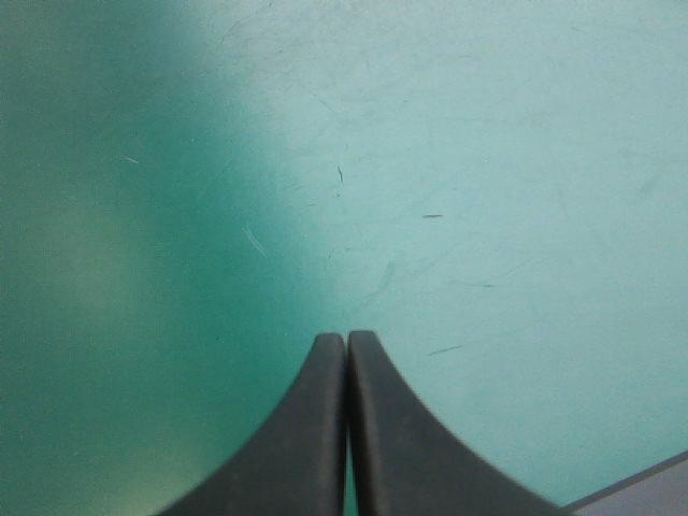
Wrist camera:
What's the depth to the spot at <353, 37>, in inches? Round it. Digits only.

12

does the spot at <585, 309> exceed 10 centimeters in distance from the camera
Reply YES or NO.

YES

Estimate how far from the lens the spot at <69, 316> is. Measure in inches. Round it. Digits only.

10

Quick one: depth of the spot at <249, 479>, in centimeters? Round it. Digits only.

7

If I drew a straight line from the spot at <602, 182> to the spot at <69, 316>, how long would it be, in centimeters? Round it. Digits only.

26

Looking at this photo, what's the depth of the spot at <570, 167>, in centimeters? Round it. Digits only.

25

